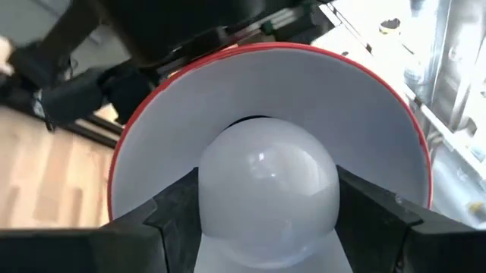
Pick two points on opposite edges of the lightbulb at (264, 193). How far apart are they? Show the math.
Actual size ≈ 4.9 cm
Opposite edges: (198, 193), (339, 193)
Size in the image = 339 − 198 = 141 px
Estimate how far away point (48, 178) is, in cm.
50.4
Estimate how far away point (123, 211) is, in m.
0.101
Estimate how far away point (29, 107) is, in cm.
52.7
